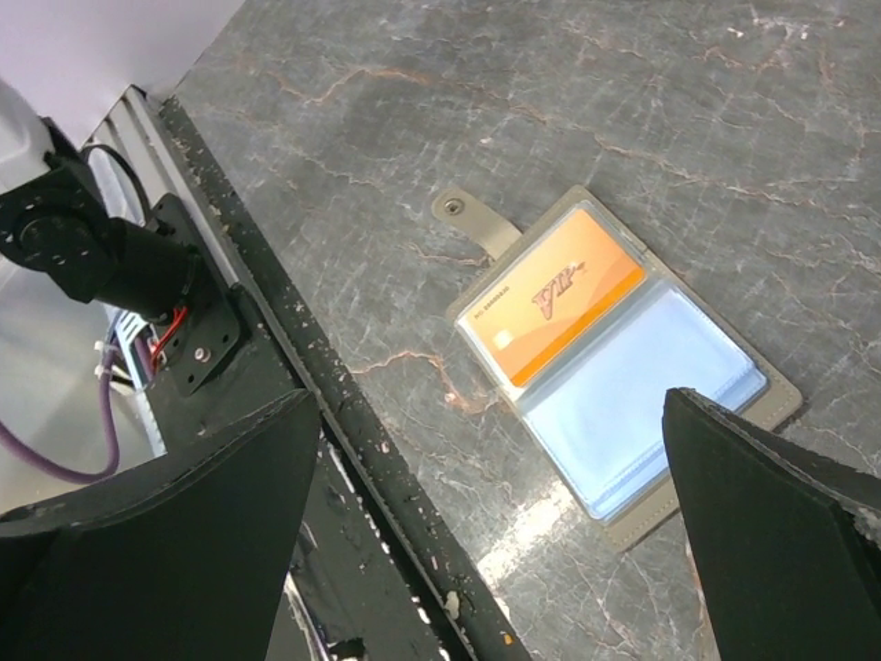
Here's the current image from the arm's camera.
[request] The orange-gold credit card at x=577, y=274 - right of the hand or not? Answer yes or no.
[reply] Yes.
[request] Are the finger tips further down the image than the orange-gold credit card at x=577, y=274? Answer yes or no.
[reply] Yes.
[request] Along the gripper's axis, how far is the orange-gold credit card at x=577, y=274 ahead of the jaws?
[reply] 13.1 cm.
